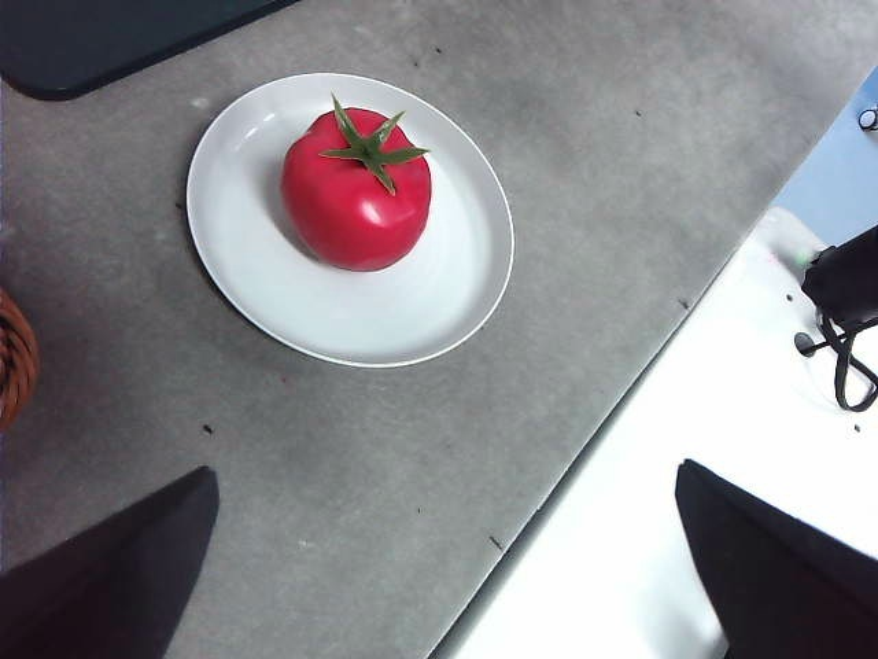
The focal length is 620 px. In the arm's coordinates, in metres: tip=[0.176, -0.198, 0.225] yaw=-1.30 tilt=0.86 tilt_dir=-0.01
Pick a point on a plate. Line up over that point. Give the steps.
Plate: pixel (401, 315)
Spot straight below the gripper: (324, 573)
Error right in the image ≈ 0.031 m
Error up in the image ≈ 0.138 m
Image right, in the arm's axes = (cos(yaw), sin(yaw)) = (cos(-1.30), sin(-1.30)) = (0.267, -0.964)
Image up, in the arm's axes = (-sin(yaw), cos(yaw)) = (0.964, 0.267)
Move = error right × image right + error up × image up = 0.031 × (0.267, -0.964) + 0.138 × (0.964, 0.267) = (0.141, 0.007) m
Goal = tip + move = (0.176, -0.198) + (0.141, 0.007) = (0.317, -0.191) m
Length of the move = √(0.141² + 0.007²) = 0.141 m
Already lined up (within 0.02 m)? 0.141 ≥ 0.02, so no
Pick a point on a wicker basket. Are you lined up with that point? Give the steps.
Wicker basket: pixel (19, 357)
Spot straight below the gripper: (324, 573)
Error right in the image ≈ -0.126 m
Error up in the image ≈ 0.066 m
Image right, in the arm's axes = (cos(yaw), sin(yaw)) = (cos(-1.30), sin(-1.30)) = (0.267, -0.964)
Image up, in the arm's axes = (-sin(yaw), cos(yaw)) = (0.964, 0.267)
Move = error right × image right + error up × image up = -0.126 × (0.267, -0.964) + 0.066 × (0.964, 0.267) = (0.030, 0.139) m
Goal = tip + move = (0.176, -0.198) + (0.030, 0.139) = (0.206, -0.059) m
Length of the move = √(0.030² + 0.139²) = 0.142 m
Lined up (within 0.02 m)? 0.142 ≥ 0.02, so no
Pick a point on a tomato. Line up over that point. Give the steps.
Tomato: pixel (354, 181)
Spot straight below the gripper: (324, 573)
Error right in the image ≈ -0.009 m, ignoring height (the point only appears right of the landing spot because of the viewpoint)
Error up in the image ≈ 0.175 m
Image right, in the arm's axes = (cos(yaw), sin(yaw)) = (cos(-1.30), sin(-1.30)) = (0.267, -0.964)
Image up, in the arm's axes = (-sin(yaw), cos(yaw)) = (0.964, 0.267)
Move = error right × image right + error up × image up = -0.009 × (0.267, -0.964) + 0.175 × (0.964, 0.267) = (0.166, 0.055) m
Goal = tip + move = (0.176, -0.198) + (0.166, 0.055) = (0.342, -0.143) m
Length of the move = √(0.166² + 0.055²) = 0.175 m
Already lined up (within 0.02 m)? 0.175 ≥ 0.02, so no
